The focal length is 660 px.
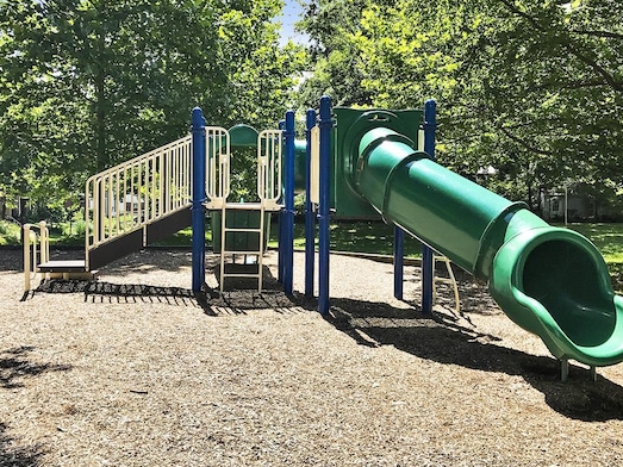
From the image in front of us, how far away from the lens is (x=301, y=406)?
4841 millimetres

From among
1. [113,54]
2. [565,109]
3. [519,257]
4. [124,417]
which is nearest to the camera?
[124,417]

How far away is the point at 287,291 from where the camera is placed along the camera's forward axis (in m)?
10.2

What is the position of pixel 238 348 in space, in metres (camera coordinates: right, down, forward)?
(-0.73, 1.16, 6.61)

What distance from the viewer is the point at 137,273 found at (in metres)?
12.8

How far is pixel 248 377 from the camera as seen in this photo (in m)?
5.58

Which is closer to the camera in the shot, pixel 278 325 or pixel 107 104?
pixel 278 325

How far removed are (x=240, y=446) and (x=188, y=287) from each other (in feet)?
23.0

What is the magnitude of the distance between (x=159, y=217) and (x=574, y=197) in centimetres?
2963

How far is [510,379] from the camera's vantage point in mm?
5750

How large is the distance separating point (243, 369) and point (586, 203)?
33030 millimetres

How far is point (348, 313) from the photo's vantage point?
28.4ft

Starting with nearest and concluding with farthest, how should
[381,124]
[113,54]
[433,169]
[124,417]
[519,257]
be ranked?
[124,417]
[519,257]
[433,169]
[381,124]
[113,54]

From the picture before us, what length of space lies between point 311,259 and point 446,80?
505cm

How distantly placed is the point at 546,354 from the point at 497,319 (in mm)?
1822

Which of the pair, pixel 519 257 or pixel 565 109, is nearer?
pixel 519 257

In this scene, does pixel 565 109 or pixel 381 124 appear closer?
pixel 381 124

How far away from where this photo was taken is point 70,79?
18038 mm

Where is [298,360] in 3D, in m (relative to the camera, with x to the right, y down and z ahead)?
(-0.12, 1.19, 6.17)

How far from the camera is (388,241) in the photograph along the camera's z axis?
2276cm

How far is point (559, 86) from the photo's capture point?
37.5 feet

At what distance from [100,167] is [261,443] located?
48.8 feet

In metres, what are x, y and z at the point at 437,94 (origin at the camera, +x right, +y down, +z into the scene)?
(2.57, -2.82, 13.42)
